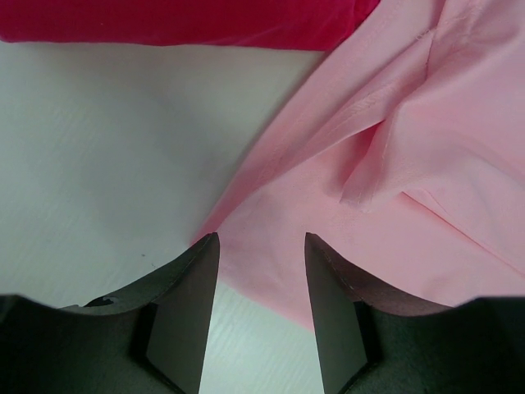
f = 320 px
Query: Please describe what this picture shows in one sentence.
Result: The picture shows a light pink cloth with folds and a deep red fabric item on a pale surface, with two black gripper fingers at the lower edge.
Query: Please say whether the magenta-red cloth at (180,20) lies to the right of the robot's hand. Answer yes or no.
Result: No
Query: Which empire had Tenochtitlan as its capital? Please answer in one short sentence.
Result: Tenochtitlan was the capital of the Aztec Empire.
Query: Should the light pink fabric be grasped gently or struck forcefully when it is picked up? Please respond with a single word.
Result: Gently
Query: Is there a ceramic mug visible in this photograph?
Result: No, there is not.
